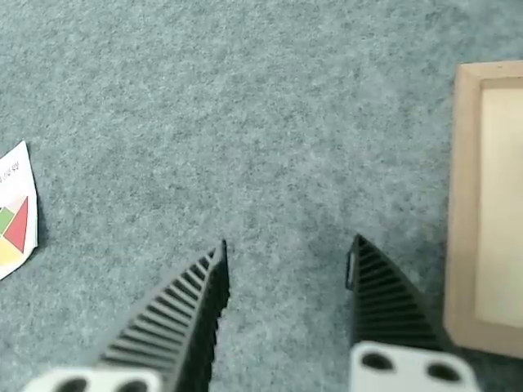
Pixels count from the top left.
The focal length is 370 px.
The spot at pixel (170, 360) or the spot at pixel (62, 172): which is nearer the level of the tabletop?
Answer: the spot at pixel (62, 172)
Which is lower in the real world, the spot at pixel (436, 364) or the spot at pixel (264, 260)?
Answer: the spot at pixel (264, 260)
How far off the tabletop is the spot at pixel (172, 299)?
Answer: approx. 7.9 cm
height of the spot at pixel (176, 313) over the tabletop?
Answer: approx. 8.1 cm
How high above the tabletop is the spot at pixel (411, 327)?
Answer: approx. 6.9 cm
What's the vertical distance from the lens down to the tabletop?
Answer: approx. 16.6 cm
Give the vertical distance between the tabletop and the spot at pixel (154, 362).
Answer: approx. 9.2 cm
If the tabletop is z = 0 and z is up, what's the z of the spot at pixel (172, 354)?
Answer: approx. 8.9 cm
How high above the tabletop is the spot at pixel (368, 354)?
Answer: approx. 8.1 cm
